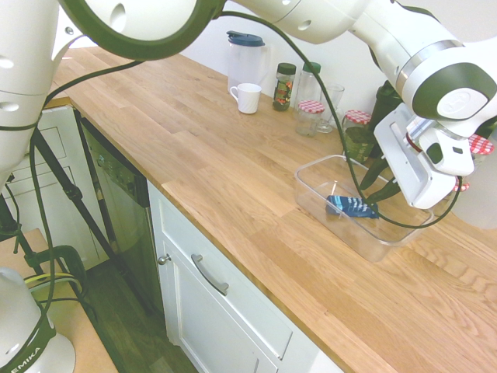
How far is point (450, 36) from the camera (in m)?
0.393
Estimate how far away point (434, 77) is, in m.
0.374
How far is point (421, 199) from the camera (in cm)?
49.0
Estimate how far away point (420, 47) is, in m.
0.399
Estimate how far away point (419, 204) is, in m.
0.498
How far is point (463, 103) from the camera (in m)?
0.390
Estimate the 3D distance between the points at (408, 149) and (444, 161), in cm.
9.3
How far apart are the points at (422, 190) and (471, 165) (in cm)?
7.6
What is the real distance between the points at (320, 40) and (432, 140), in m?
0.283
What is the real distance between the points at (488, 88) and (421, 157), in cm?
14.7
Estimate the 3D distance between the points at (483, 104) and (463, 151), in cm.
9.0
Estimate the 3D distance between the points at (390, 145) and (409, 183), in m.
0.092
